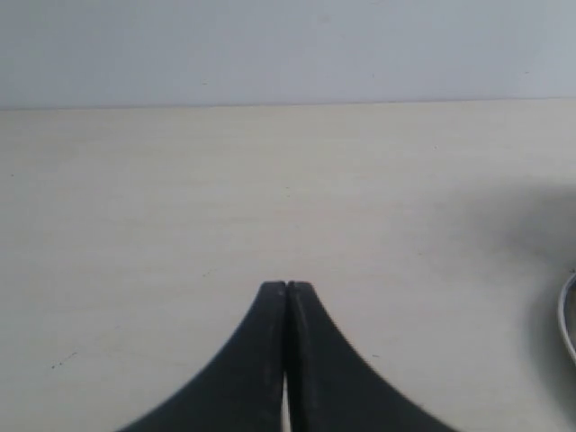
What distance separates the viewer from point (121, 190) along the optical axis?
47.1 cm

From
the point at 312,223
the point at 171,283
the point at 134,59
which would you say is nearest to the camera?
the point at 171,283

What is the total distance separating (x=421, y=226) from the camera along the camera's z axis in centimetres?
43.4

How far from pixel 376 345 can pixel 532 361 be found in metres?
0.11

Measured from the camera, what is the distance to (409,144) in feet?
1.89

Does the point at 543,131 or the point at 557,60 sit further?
the point at 557,60

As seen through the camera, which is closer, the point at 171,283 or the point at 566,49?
the point at 171,283

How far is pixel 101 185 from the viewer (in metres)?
0.48

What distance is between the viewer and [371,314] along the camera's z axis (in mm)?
341

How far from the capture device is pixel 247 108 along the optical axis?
0.66 meters

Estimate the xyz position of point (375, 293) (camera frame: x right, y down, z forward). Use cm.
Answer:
(7.2, 7.9, 35.9)

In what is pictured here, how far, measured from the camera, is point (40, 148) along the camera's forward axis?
0.54 m

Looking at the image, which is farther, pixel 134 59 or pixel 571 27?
pixel 571 27

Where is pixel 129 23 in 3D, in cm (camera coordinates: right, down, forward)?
(-20.3, -22.2, 57.6)

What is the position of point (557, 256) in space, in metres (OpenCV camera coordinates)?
(0.243, 0.055, 0.401)

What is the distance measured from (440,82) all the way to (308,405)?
700 millimetres

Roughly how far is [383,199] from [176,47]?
350 mm

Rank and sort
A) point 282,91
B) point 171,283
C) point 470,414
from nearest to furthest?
1. point 470,414
2. point 171,283
3. point 282,91

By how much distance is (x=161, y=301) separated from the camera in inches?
13.61

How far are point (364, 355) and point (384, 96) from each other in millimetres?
477

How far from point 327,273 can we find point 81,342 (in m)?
0.19

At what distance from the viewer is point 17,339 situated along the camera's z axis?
0.32 metres

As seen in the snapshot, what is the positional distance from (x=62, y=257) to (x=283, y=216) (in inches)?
7.91
